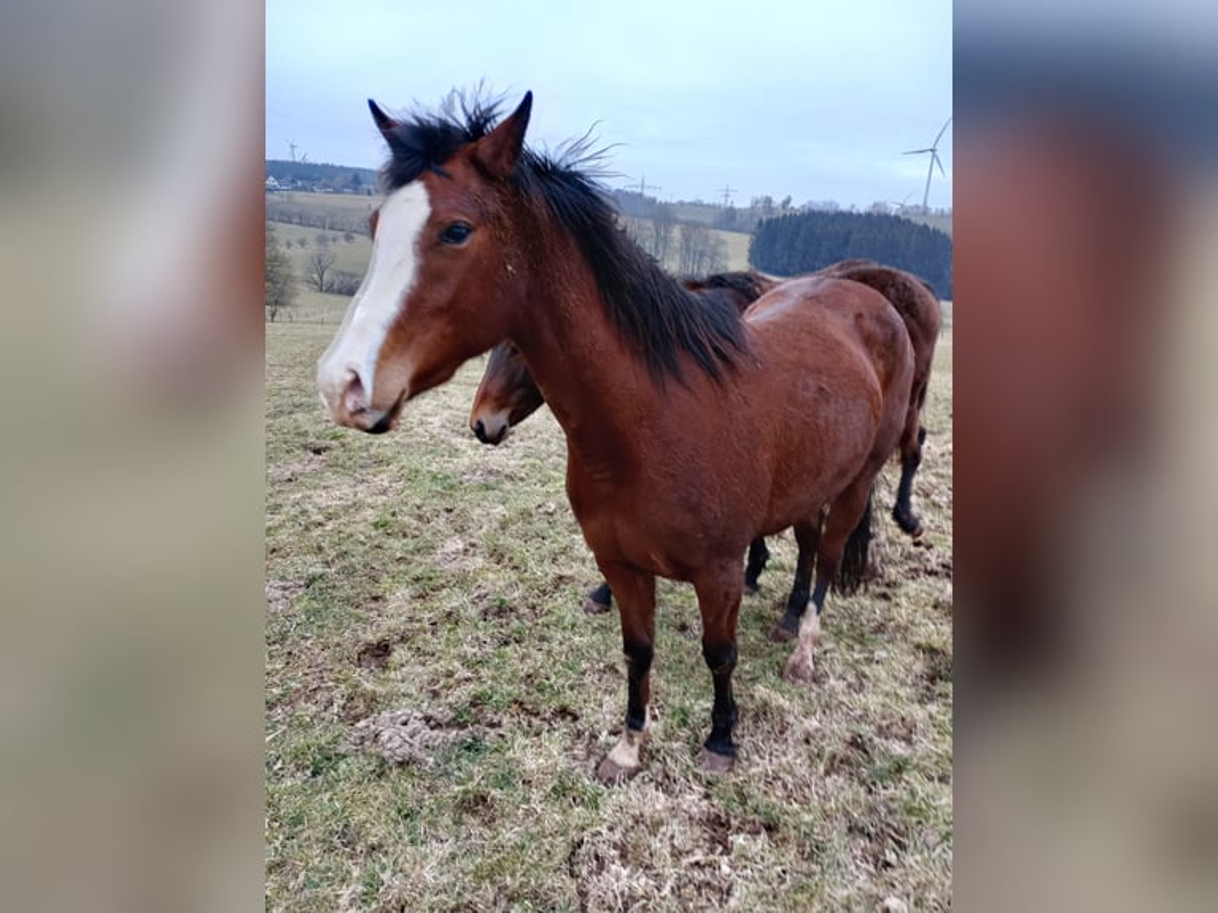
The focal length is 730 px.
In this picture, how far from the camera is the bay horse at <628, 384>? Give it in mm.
about 1753 millimeters

